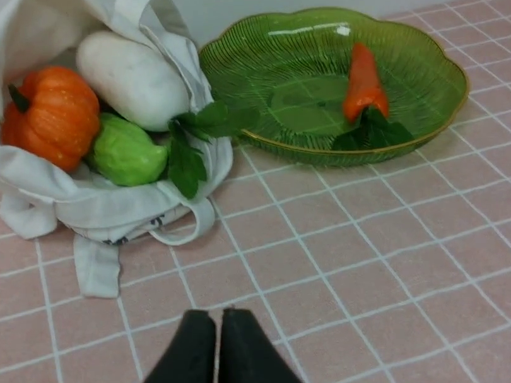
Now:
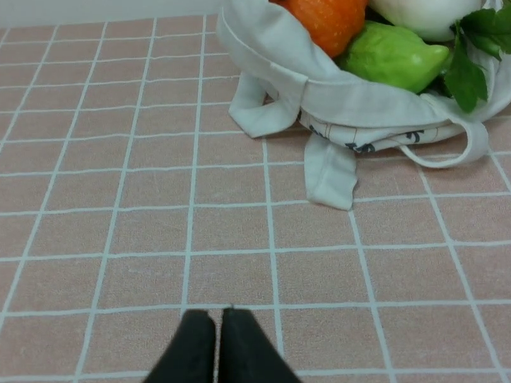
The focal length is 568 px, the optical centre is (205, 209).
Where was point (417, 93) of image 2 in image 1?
[153, 182]
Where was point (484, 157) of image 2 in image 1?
[216, 223]
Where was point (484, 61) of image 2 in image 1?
[201, 145]
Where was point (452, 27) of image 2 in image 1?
[169, 122]
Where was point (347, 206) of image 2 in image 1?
[114, 294]
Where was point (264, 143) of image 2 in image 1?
[36, 243]
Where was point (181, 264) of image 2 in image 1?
out of view
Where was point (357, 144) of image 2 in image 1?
[112, 240]
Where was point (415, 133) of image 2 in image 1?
[157, 219]
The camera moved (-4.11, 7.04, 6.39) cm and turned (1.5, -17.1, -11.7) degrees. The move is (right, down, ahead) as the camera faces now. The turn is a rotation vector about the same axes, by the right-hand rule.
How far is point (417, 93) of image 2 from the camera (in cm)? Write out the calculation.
Same point in image 1: (153, 182)
Lens distortion: small
Without the rotation = (153, 182) rotated by (-1.5, 17.1, 11.7) degrees = (328, 204)
Disparity in y = 204 - 93 = 111 px
Pixels from centre = 204 - 209 = -5 px
Depth = (focal length * move down - pixels from centre * move ahead) / disparity = (568 * 7.04 - (-5) * 6.39) / 111 = (3998.72 - (-31.95)) / 111 = 4030.67 / 111 = 36.3 cm
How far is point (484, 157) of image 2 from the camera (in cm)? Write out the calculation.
Same point in image 1: (216, 223)
Lens distortion: small
Without the rotation = (216, 223) rotated by (-1.5, 17.1, 11.7) degrees = (386, 259)
Disparity in y = 259 - 157 = 102 px
Pixels from centre = 259 - 209 = 50 px
Depth = (focal length * move down - pixels from centre * move ahead) / disparity = (568 * 7.04 - 50 * 6.39) / 102 = (3998.72 - 319.5) / 102 = 3679.22 / 102 = 36.1 cm
